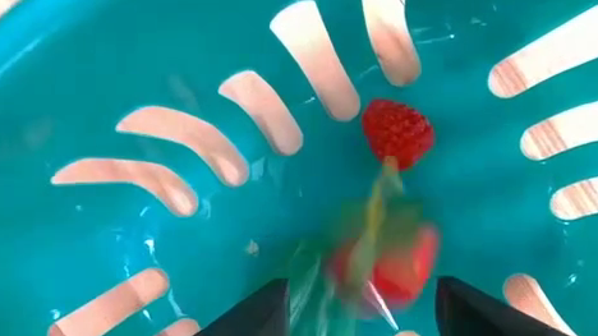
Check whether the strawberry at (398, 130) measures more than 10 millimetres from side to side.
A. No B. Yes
B. Yes
